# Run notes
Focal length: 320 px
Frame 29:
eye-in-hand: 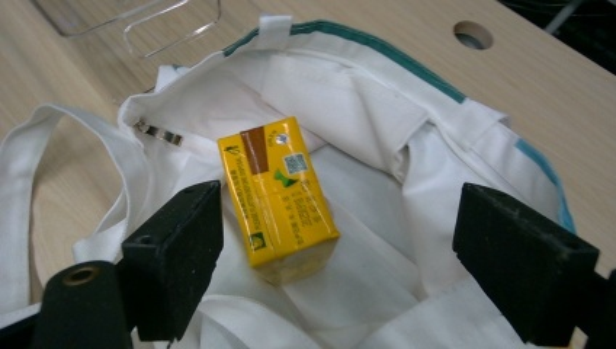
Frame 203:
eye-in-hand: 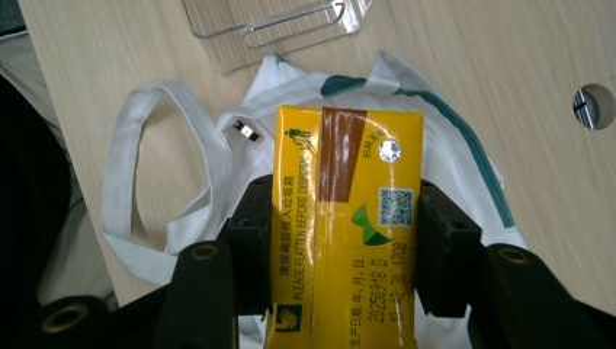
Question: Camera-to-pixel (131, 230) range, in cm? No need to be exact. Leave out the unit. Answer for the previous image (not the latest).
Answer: 18

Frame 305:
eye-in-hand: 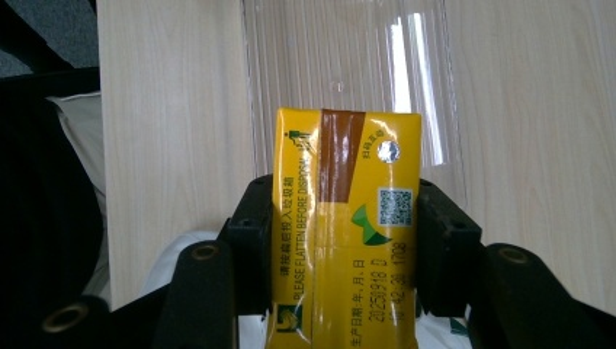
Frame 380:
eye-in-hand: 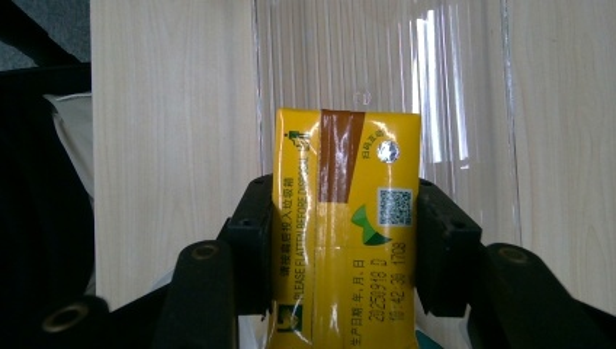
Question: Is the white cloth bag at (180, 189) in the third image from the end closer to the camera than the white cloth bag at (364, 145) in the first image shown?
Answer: No.

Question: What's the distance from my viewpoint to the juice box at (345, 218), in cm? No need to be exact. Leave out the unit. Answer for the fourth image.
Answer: 7

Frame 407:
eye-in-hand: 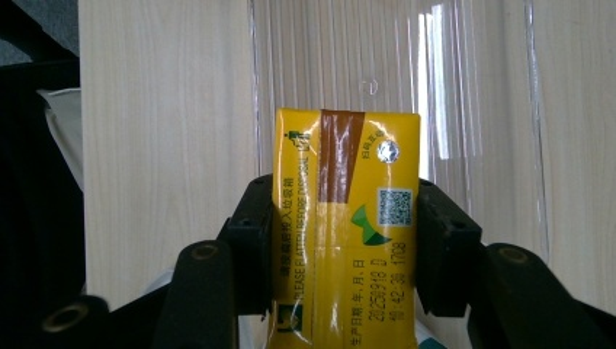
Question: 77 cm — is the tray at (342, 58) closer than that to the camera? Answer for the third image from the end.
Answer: Yes.

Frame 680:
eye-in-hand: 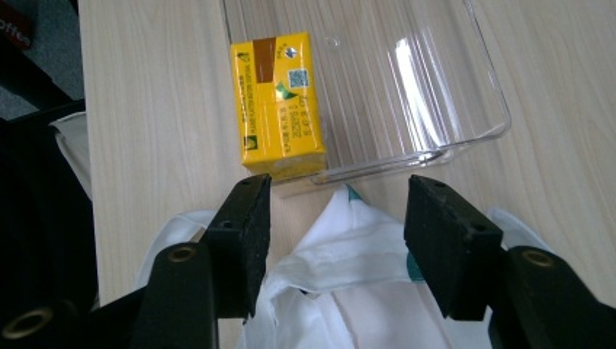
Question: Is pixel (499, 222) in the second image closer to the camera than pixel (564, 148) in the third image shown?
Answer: Yes.

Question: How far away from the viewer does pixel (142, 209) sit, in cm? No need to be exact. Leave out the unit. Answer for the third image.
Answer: 30

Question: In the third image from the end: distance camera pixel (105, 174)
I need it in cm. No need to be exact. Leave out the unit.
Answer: 26

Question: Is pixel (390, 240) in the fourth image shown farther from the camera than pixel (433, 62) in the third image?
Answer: No.

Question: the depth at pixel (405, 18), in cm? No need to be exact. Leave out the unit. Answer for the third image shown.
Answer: 32

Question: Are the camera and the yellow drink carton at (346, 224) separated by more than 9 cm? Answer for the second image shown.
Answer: No.

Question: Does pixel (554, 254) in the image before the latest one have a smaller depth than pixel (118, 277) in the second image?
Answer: Yes.

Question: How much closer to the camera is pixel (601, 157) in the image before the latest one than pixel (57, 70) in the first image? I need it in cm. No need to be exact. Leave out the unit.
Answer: 4

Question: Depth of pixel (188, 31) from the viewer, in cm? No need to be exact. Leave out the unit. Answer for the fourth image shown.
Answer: 27

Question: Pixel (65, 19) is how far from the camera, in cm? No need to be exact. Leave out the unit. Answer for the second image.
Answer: 29

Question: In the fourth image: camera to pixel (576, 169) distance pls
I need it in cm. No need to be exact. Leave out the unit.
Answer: 27

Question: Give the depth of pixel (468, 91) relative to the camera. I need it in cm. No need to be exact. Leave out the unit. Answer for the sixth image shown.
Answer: 27

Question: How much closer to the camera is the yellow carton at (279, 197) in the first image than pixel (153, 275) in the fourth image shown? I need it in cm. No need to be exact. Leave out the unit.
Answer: 12

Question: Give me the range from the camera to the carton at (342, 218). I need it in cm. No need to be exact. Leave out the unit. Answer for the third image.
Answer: 7

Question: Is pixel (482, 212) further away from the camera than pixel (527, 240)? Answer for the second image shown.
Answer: No.

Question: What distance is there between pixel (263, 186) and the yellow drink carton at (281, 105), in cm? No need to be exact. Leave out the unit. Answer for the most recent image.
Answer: 7

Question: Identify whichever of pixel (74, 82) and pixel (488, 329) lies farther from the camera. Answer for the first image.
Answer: pixel (74, 82)

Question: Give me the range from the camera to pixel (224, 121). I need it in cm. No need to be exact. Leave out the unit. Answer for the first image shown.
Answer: 26

